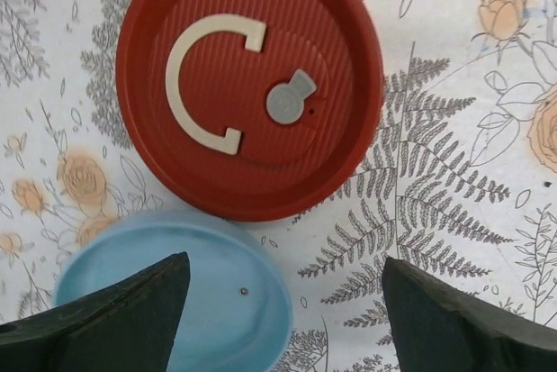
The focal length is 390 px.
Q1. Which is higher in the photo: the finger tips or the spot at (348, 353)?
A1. the finger tips

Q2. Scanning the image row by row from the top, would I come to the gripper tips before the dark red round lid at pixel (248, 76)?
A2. no

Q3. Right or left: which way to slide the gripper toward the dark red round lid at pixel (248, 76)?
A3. left

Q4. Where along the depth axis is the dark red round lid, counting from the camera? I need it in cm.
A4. 15.9

